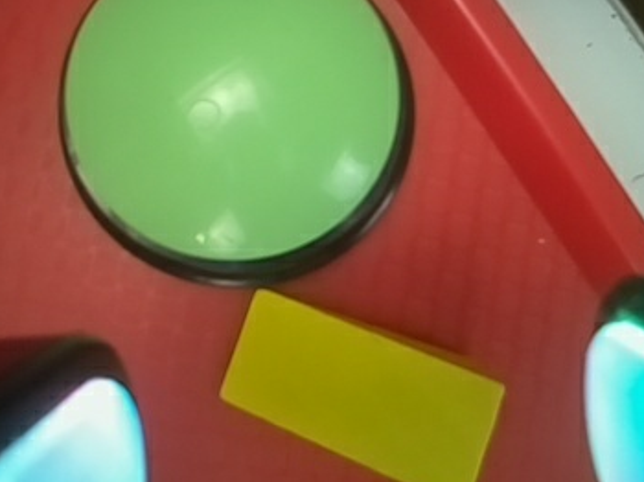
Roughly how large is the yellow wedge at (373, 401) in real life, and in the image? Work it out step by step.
Real span ≈ 6.3 cm
Opposite edges: (235, 344), (487, 448)
Apparent span = √((487 - 235)² + (448 - 344)²) = 273 px
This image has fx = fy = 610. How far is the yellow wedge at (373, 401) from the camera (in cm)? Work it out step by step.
Depth = focal length × real span / apparent span = 610 × 6.3 / 273 = 14.1 cm
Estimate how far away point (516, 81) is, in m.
0.152
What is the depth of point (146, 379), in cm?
14.7
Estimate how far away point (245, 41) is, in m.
0.122
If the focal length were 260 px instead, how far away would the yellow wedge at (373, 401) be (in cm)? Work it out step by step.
Depth = focal length × real span / apparent span = 260 × 6.3 / 273 = 6.0 cm
